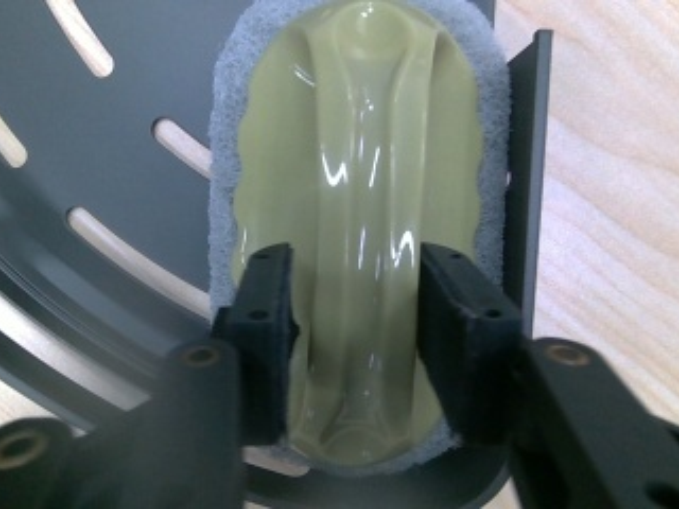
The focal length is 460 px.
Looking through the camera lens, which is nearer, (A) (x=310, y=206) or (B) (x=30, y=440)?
(B) (x=30, y=440)

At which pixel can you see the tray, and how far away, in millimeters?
(24,223), 143 millimeters

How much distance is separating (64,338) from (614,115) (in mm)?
191

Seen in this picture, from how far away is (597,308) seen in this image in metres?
0.154

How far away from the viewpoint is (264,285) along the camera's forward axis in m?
0.083

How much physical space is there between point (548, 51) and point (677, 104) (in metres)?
0.071

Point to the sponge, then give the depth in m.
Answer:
[363, 136], 0.091 m

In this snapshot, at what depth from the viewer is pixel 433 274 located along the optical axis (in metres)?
0.088

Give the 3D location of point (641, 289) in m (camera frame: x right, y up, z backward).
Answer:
(0.097, -0.011, -0.154)

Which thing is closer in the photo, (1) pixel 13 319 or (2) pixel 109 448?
(2) pixel 109 448

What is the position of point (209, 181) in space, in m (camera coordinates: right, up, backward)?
(-0.041, 0.023, -0.144)

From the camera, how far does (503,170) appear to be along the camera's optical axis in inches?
4.46

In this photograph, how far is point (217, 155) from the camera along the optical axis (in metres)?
0.120

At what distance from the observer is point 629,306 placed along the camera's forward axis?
0.507 ft

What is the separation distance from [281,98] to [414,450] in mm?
87

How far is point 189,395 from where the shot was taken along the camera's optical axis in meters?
0.060

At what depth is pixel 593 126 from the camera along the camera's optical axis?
147 millimetres

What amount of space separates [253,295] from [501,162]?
6.9 cm

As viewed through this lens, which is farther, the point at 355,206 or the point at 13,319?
the point at 13,319
